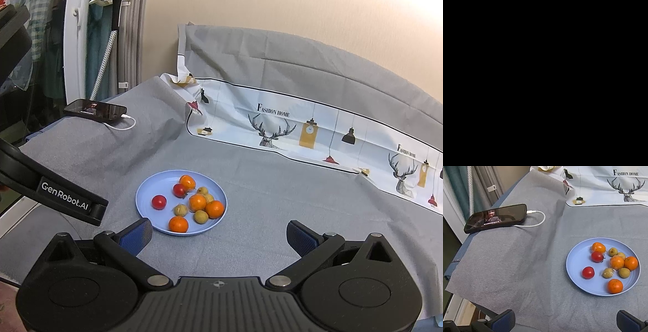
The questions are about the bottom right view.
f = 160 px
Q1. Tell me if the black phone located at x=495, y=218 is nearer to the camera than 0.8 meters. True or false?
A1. True.

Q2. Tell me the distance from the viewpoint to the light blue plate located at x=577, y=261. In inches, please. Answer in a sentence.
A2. From the lens, the light blue plate located at x=577, y=261 is about 16.1 inches away.

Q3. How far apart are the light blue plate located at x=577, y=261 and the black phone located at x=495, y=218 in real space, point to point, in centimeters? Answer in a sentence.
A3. The black phone located at x=495, y=218 lies at a distance from the light blue plate located at x=577, y=261 of about 23.9 centimeters.

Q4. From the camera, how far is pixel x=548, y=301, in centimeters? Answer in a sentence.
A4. Relative to the camera, pixel x=548, y=301 sits at a depth of 34.6 centimeters.

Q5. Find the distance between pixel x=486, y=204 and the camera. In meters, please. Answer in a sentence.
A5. The estimated depth of pixel x=486, y=204 from the camera is 0.878 meters.

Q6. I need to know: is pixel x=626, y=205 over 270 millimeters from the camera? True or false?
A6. True.

